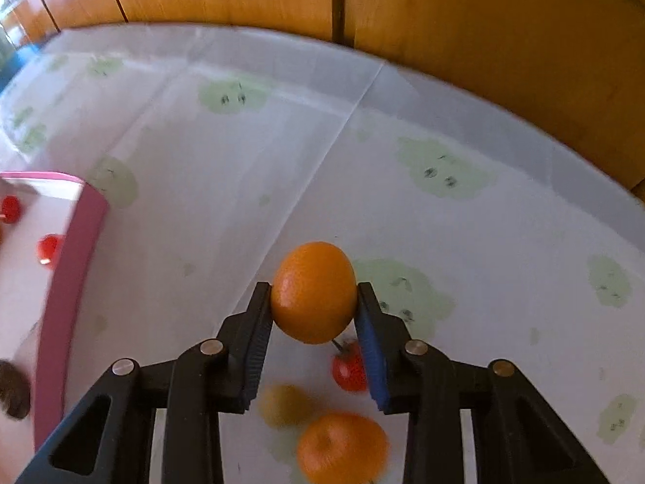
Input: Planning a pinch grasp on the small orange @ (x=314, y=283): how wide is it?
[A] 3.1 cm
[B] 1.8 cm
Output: [A] 3.1 cm
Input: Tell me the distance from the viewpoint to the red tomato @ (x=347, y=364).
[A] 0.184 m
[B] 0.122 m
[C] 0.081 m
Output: [B] 0.122 m
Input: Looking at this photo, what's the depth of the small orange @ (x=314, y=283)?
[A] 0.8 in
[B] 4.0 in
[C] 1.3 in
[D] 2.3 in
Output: [B] 4.0 in
